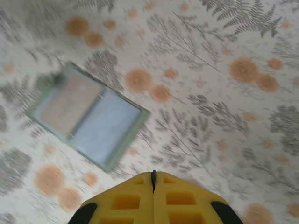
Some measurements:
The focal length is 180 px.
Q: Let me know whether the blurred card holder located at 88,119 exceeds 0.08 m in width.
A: yep
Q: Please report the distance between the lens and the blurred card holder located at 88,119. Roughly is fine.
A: 0.27 m
